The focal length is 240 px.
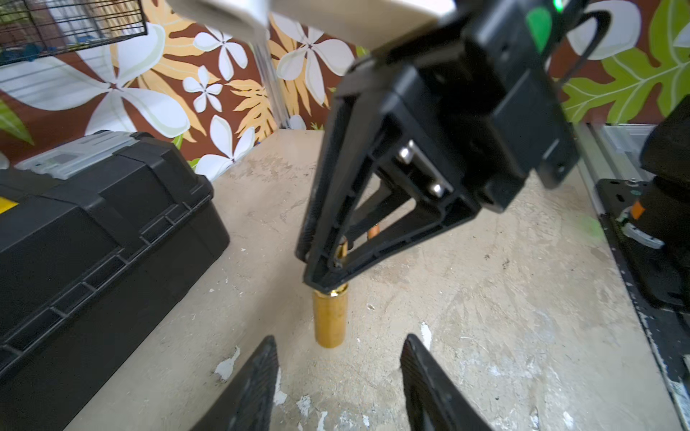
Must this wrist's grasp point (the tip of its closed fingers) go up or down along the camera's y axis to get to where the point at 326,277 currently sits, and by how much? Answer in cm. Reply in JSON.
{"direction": "up", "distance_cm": 2.2}

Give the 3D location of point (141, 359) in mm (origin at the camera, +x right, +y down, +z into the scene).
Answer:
(-239, 165, 286)

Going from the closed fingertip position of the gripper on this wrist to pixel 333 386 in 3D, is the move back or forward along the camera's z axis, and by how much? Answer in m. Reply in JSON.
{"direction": "forward", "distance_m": 0.141}

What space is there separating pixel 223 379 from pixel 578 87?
0.731 metres

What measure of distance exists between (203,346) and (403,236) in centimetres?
29.7

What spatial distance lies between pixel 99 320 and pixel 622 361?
504 mm

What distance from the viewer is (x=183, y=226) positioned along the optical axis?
0.316 meters

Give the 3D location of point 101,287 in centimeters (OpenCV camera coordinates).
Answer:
(-23.8, 7.0, 23.8)

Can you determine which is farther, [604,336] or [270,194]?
[270,194]

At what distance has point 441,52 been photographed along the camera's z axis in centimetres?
7.2

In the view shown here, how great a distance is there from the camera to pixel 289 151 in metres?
0.626

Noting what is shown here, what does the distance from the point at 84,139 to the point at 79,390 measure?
0.910ft

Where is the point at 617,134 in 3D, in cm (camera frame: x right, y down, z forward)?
(51.2, -13.4, 44.9)

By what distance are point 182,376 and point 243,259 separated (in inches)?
5.96

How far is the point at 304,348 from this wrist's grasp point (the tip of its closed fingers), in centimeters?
19.9

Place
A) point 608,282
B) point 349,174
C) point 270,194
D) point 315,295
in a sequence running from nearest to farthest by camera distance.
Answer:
1. point 349,174
2. point 315,295
3. point 608,282
4. point 270,194

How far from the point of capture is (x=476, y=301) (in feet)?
0.897

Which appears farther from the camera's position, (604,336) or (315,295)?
(604,336)

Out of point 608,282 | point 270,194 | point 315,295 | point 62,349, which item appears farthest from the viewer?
point 270,194

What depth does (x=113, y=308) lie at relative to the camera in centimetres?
26.1

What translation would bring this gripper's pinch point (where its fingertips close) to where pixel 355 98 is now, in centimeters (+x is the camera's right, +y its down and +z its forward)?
(0.5, -9.6, 0.9)

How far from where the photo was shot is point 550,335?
0.784 feet

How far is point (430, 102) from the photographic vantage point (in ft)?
0.260

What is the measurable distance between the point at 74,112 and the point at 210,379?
17.69 inches

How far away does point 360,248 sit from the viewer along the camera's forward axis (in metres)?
0.113

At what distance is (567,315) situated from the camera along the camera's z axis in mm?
248

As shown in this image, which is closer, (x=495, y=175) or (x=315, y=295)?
(x=495, y=175)
